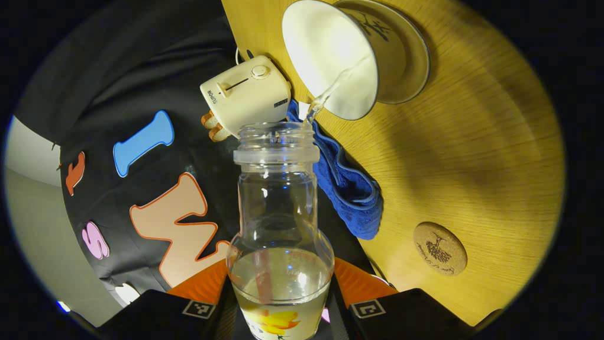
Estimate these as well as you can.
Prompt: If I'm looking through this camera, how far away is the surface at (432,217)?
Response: 18.9 cm

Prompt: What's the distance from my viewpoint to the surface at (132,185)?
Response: 47.6 cm

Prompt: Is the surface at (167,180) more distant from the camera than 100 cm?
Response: no

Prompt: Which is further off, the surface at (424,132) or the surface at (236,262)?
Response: the surface at (424,132)

